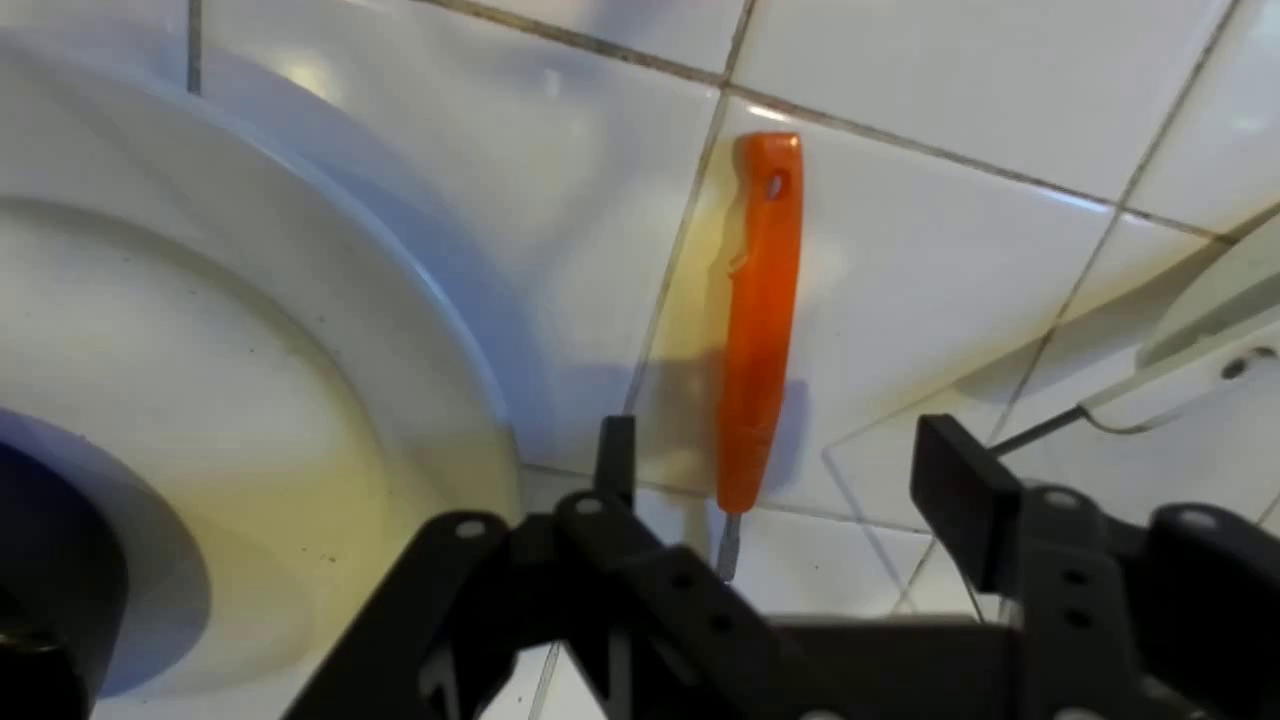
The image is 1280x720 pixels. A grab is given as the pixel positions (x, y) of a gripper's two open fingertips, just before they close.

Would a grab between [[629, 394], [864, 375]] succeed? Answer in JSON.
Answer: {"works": true}

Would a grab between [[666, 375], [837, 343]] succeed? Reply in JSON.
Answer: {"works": true}

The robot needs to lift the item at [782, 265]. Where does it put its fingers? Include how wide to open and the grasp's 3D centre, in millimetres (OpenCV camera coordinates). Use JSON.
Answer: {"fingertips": [[681, 343], [823, 339]], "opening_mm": 38, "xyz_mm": [28, -6, 192]}

